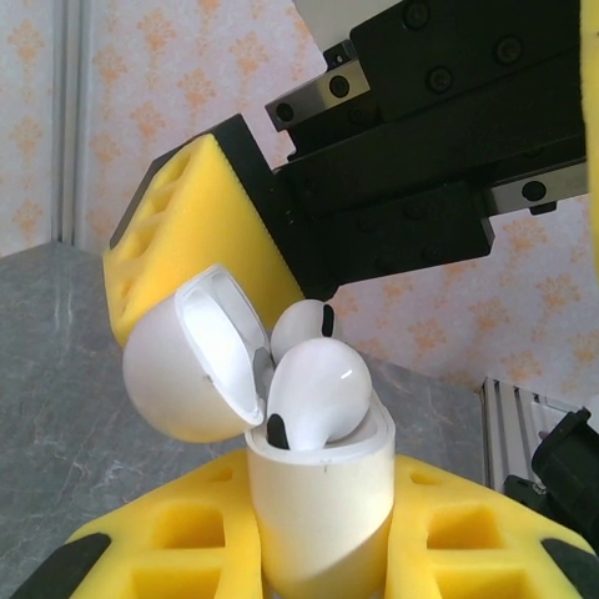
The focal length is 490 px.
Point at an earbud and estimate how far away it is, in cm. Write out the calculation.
Pixel: (321, 387)
Endpoints: (268, 393), (371, 393)
Size in pixels = 371 - 268 = 103 px
Physical size ≈ 1.5 cm
Depth = focal length · physical size / size in pixels = 490 · 1.5 / 103 = 7.1 cm
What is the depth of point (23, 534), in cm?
35.2
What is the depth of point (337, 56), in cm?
13.5
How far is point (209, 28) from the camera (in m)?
0.663
